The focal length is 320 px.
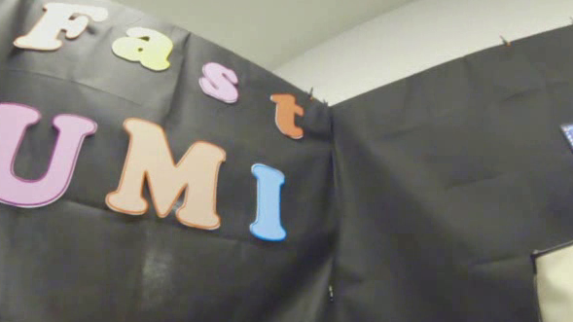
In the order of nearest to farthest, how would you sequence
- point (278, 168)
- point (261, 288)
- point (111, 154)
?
point (111, 154) → point (261, 288) → point (278, 168)

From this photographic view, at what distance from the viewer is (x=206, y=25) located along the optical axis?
221.8cm

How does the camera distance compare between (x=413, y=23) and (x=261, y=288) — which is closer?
(x=261, y=288)

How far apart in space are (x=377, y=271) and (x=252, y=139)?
76.9cm

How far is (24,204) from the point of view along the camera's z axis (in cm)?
57.0

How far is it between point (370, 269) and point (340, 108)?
1043 millimetres

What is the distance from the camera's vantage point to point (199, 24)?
2198 millimetres

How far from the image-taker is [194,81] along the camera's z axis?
1142mm

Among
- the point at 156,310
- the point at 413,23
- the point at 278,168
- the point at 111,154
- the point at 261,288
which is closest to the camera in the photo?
the point at 156,310

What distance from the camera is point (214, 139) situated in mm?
1076

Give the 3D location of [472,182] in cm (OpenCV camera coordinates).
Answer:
(72.5, 6.6, 109.2)

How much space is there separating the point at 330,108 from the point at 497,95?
954mm

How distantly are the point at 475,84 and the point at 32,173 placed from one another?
1747mm

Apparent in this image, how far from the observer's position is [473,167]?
1.122 m

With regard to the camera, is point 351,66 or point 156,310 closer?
point 156,310

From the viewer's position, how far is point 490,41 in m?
1.488

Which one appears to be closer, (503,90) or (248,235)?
(248,235)

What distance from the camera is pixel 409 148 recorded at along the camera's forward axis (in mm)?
1390

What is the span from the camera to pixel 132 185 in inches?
30.95

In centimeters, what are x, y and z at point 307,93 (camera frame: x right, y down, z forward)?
(12.1, -42.7, 172.6)

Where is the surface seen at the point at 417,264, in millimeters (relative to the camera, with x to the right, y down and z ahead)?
(503, 422, 1066)

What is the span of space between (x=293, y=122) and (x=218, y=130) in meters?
0.471

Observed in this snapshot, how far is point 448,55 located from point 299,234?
58.65 inches
